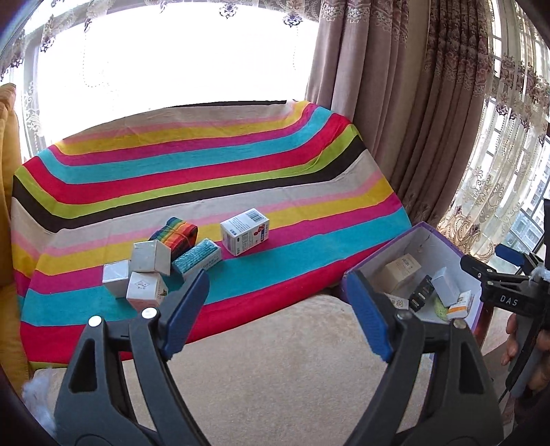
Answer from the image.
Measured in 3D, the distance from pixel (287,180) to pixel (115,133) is 515 millimetres.
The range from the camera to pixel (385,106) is 566 millimetres.
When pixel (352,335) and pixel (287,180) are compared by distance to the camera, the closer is pixel (352,335).
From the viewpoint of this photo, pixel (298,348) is 156 millimetres away.
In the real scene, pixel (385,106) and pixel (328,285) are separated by 606 millimetres, point to point.
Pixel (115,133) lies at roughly 439 millimetres from the camera.
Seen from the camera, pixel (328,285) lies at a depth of 290 millimetres.
